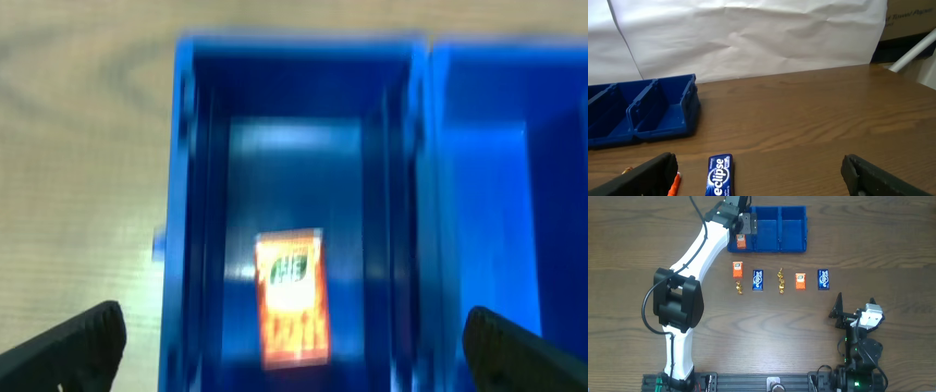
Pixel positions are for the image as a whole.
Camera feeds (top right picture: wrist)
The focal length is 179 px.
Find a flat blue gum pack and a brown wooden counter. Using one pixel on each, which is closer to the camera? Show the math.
Flat blue gum pack: at (719, 177), depth ≈ 25.9 cm
Brown wooden counter: at (816, 125), depth ≈ 38.0 cm
Compare the depths: 25.9 < 38.0
Closer: flat blue gum pack
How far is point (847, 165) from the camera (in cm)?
9.6
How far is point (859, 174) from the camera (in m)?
0.084
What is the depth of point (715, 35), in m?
0.532
